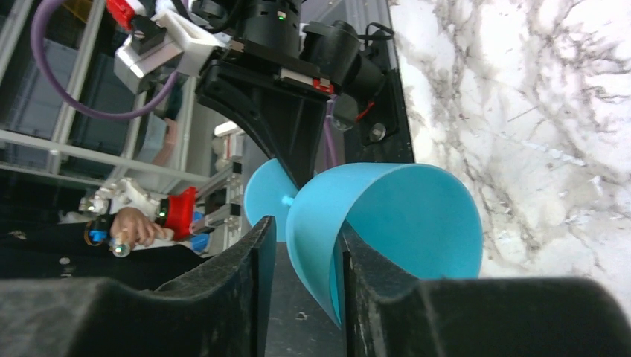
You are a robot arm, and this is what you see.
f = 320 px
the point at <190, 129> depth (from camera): 89.1 inches
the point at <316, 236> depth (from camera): 5.4 inches
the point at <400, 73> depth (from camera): 19.7 inches
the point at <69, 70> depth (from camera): 71.8 inches
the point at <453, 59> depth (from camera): 16.8 inches
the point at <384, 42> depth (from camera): 20.9 inches
